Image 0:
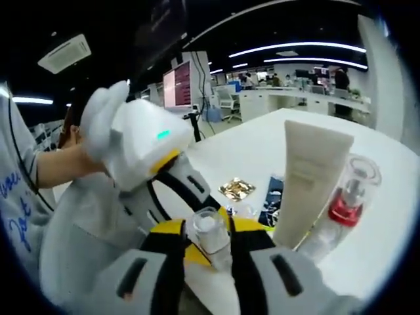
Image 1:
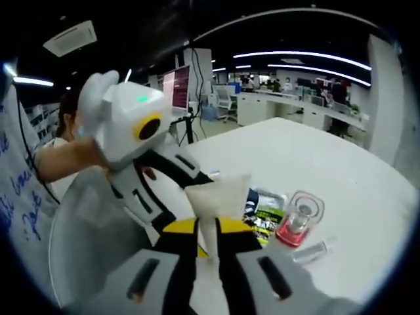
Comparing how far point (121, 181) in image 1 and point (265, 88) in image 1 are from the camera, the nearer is point (121, 181) in image 1.
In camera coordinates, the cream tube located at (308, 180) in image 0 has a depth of 9.2 cm.
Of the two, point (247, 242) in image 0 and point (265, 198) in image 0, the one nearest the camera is point (247, 242) in image 0.
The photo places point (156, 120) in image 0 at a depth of 8.2 cm.
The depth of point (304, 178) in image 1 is 36.1 cm.
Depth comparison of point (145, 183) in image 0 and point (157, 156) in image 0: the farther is point (145, 183) in image 0.
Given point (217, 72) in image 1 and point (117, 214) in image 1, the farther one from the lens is point (217, 72) in image 1.
